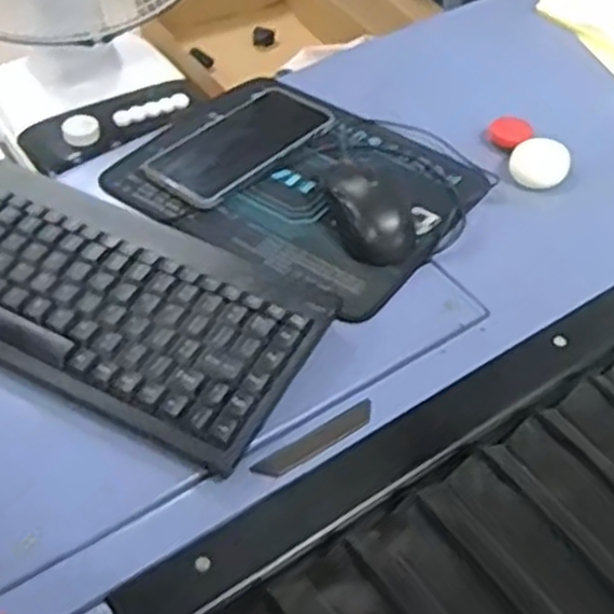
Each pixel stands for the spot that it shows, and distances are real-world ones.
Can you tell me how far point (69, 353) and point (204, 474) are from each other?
4.51 inches

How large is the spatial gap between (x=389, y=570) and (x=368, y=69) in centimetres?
50.5

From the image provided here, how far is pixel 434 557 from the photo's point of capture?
0.473m

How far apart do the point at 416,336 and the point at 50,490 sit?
0.253m

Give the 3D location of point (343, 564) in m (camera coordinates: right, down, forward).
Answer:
(0.020, 0.142, 0.464)

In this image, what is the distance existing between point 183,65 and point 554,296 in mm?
880

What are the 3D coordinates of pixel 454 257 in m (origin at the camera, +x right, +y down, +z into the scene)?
(0.109, -0.037, 0.614)

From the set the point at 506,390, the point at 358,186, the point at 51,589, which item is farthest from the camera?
the point at 358,186

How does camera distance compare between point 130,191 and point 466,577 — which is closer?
point 466,577

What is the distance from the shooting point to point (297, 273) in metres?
0.592

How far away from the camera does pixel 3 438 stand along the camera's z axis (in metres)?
0.487

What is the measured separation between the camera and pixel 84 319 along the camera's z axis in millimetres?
531

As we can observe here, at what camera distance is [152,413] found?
492 mm

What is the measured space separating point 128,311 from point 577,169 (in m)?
0.410

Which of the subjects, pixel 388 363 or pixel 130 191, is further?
pixel 130 191

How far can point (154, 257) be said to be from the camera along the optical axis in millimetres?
564

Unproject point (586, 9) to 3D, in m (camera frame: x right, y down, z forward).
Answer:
(0.291, -0.311, 0.855)

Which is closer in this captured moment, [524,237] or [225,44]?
[524,237]

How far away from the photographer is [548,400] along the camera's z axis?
540mm

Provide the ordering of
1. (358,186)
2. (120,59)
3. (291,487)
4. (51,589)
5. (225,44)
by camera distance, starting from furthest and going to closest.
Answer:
(225,44)
(120,59)
(358,186)
(291,487)
(51,589)

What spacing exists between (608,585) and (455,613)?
0.097 metres

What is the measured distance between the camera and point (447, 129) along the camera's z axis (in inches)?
29.96

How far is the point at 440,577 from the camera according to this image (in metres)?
0.467
